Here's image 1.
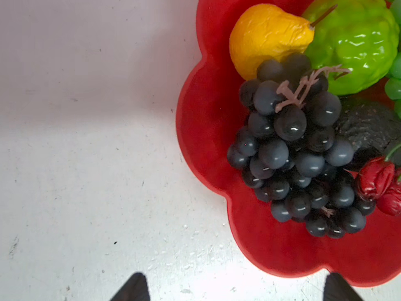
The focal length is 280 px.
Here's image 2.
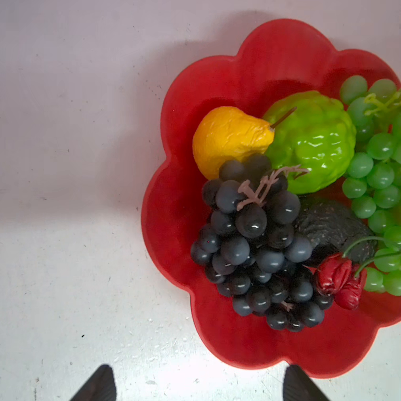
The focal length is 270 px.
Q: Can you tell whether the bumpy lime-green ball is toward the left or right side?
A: right
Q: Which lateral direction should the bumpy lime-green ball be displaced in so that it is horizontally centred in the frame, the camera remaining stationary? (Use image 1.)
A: left
